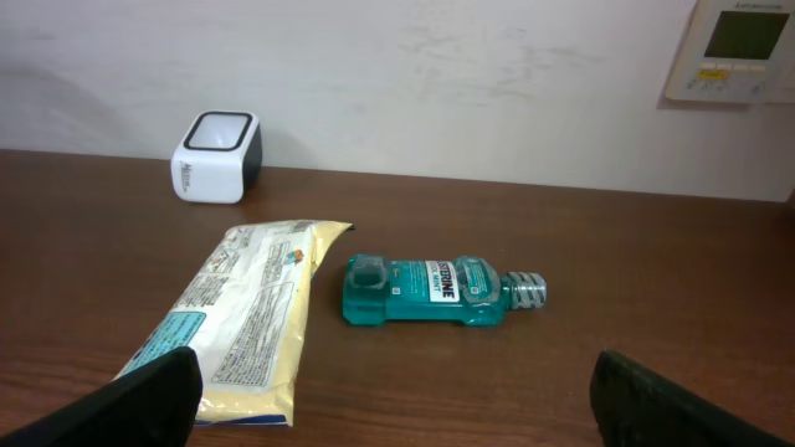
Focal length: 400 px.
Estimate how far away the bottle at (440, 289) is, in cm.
34.7
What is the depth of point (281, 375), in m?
0.25
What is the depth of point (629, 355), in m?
0.33
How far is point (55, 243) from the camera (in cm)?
42.6
